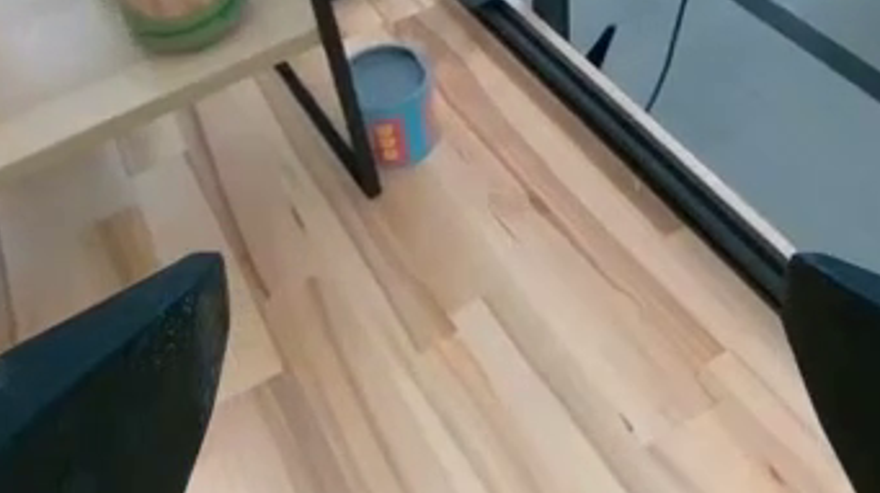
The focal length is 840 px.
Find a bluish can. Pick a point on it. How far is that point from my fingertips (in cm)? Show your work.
Where the fingertips would meet: pixel (521, 285), depth ≈ 10.9 cm
Bluish can: pixel (390, 68), depth ≈ 56.5 cm
Ahead = object depth - fingertip depth = 56.5 - 10.9 = 45.6 cm
Right of the fingertips ≈ -4.3 cm
Down from the fingertips ≈ -6.8 cm
Distance = sqrt(ahead^2 + right^2 + down^2) = sqrt(45.6^2 + (-4.3)^2 + (-6.8)^2) = 46.3 cm
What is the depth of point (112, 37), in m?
0.47
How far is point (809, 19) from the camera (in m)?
1.97
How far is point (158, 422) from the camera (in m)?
0.08
